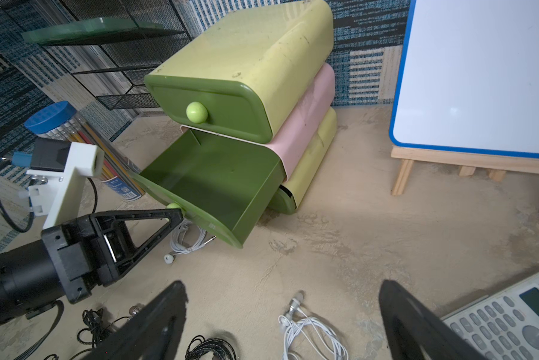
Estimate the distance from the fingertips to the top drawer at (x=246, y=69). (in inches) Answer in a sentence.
It measures 7.4 in.
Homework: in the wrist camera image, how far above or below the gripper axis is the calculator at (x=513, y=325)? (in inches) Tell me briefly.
A correction of 5.2 in down.
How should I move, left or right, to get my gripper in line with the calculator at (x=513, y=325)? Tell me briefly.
From what I can see, right.
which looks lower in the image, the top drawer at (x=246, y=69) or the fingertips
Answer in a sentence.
In the image, the fingertips appear lower than the top drawer at (x=246, y=69).
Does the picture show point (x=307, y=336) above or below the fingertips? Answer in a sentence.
In the picture, point (x=307, y=336) is below the fingertips.
